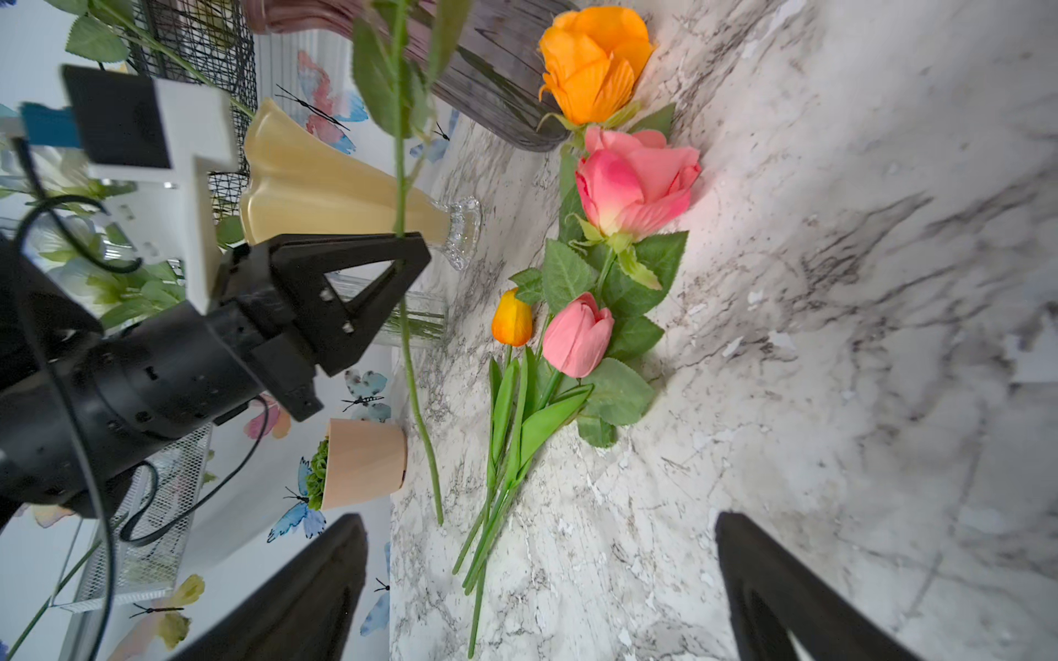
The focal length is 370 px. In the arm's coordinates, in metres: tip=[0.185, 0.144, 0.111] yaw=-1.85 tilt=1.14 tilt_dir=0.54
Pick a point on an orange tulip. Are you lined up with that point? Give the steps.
Orange tulip: at (512, 318)
Where the gripper would land if lowered straight down: (765, 492)
Gap right in the image ≈ -0.172 m
Gap up in the image ≈ 0.099 m
Image right, in the arm's axes = (cos(yaw), sin(yaw)) = (cos(-1.85), sin(-1.85)) = (-0.276, -0.961)
Image up, in the arm's axes = (-sin(yaw), cos(yaw)) = (0.961, -0.276)
Move = gap right * image right + gap up * image up = -0.172 * (-0.276, -0.961) + 0.099 * (0.961, -0.276) = (0.143, 0.138) m
Goal = tip + move = (0.185, 0.144) + (0.143, 0.138) = (0.328, 0.282) m
Distance to move = sqrt(0.143^2 + 0.138^2) = 0.199 m
Lined up (within 0.02 m)? 0.199 >= 0.02, so no
